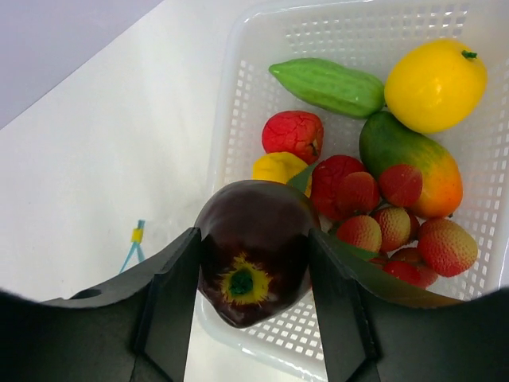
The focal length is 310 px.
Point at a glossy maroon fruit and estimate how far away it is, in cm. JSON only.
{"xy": [252, 213], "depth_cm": 13.2}
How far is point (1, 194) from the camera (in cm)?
66.8
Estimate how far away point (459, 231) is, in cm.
24.5
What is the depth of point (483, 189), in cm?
25.7
